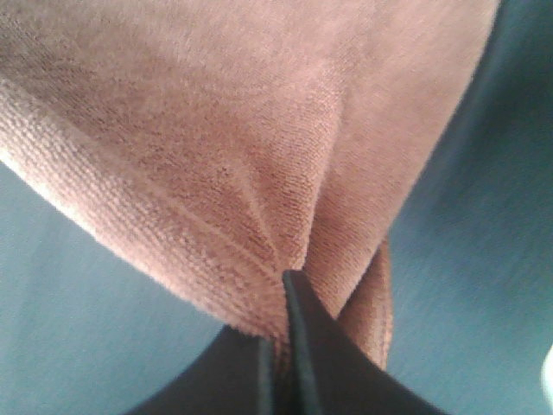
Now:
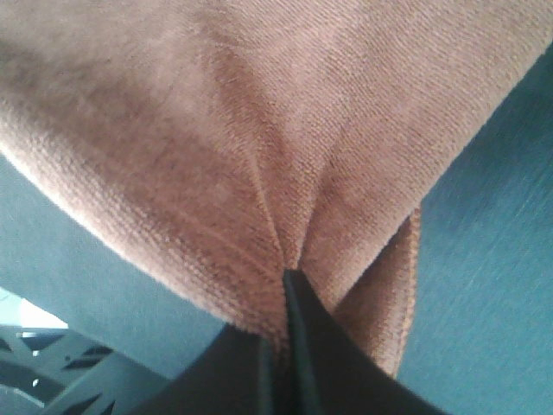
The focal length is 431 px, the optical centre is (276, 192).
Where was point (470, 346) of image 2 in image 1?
out of view
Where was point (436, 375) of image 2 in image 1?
out of view
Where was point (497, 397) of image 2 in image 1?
out of view
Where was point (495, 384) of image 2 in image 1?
out of view
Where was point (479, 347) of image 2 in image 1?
out of view
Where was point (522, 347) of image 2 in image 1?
out of view
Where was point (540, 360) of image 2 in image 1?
out of view
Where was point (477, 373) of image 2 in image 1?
out of view
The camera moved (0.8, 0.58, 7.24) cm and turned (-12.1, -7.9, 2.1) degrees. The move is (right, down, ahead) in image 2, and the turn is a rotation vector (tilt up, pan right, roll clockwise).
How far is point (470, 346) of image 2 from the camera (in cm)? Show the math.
Same point in image 1: out of view, so can't triangulate
Depth ≈ 23.7 cm
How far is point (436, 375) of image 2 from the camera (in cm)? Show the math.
Same point in image 1: out of view, so can't triangulate
Depth ≈ 25.3 cm
